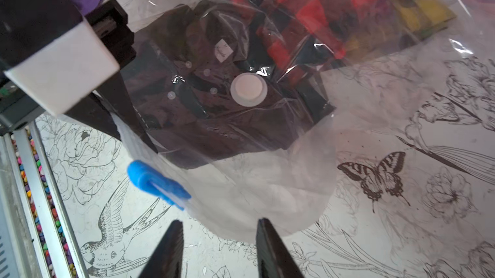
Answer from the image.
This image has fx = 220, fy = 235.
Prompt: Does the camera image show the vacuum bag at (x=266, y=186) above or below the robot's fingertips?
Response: In the camera image, the vacuum bag at (x=266, y=186) is above the robot's fingertips.

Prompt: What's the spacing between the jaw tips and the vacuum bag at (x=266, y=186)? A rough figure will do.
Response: The vacuum bag at (x=266, y=186) is 24 centimetres away.

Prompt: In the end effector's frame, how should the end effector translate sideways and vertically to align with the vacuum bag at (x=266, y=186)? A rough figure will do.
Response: The gripper should go 7 centimetres right and 15 centimetres down.

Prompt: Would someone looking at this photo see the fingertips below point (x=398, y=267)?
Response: No.

